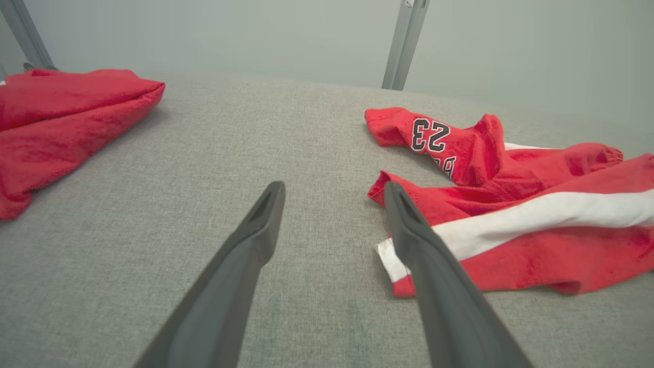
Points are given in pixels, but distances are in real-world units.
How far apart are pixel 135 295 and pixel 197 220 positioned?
58 millimetres

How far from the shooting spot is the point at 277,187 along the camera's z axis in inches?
3.85

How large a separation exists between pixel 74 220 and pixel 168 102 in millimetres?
181

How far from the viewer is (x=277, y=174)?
0.220 m

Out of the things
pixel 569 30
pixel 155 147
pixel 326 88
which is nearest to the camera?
pixel 155 147

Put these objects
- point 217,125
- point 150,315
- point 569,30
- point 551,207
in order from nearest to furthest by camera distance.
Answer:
point 150,315 → point 551,207 → point 217,125 → point 569,30

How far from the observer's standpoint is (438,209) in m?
0.177

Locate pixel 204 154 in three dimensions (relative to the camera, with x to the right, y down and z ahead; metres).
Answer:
(-0.114, -0.021, 0.232)

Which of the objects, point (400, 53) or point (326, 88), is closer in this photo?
point (326, 88)

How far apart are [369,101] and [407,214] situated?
11.85 inches

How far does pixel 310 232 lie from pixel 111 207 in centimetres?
15.0

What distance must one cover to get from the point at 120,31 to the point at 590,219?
96.0 centimetres

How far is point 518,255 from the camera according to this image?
0.164 metres

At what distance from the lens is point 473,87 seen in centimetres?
73.1

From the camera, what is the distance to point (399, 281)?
0.490 ft

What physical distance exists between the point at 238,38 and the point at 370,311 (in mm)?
714

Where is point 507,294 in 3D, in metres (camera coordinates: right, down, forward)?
(0.123, 0.080, 0.163)

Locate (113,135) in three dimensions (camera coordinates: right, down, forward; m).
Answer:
(-0.198, -0.039, 0.226)

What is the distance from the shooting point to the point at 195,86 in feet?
1.149

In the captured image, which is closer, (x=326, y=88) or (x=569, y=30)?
(x=326, y=88)

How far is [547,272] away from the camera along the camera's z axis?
6.19 inches

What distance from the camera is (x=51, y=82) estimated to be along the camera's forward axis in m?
0.208

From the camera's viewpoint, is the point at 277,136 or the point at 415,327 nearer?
the point at 415,327
